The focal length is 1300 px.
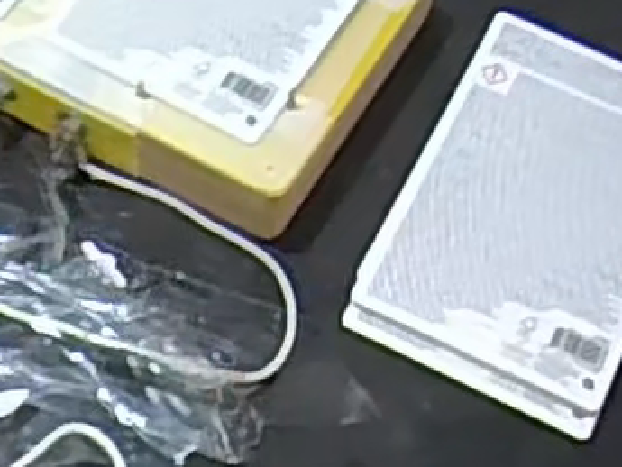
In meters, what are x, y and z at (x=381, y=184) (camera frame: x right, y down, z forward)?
(0.032, -0.022, 0.596)

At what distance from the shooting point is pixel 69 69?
22.84 inches

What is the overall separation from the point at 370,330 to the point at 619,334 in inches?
4.22

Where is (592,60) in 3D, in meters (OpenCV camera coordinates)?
(0.133, -0.082, 0.617)

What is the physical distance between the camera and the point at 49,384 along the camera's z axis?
1.755 ft

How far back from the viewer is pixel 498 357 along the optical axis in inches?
21.96

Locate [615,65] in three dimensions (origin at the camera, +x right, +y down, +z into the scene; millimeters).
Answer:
(144, -80, 620)

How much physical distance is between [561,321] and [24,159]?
0.253m

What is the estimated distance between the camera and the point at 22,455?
515 millimetres

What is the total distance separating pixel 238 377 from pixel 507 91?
7.42 inches

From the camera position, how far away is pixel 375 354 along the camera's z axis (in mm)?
560

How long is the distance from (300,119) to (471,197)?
8.6 centimetres

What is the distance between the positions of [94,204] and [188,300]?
0.212ft

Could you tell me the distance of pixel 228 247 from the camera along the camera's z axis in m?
0.576

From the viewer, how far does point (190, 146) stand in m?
0.567

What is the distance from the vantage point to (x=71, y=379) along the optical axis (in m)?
0.537

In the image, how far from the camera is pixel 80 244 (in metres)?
0.572

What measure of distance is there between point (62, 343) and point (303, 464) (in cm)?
11.4
